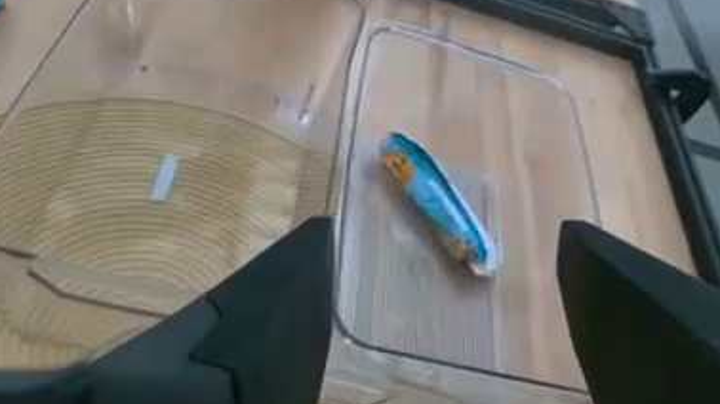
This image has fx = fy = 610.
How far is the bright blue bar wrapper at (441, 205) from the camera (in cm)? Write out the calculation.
True size ≈ 12.7 cm
Edges: (389, 134), (493, 275)
Size in the image = √((493 - 389)² + (275 - 134)²) = 175 px
Depth = focal length · true size / size in the image = 610 · 12.7 / 175 = 44.3 cm
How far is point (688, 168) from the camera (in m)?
0.576
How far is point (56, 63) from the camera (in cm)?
44.1
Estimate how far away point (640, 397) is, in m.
0.077
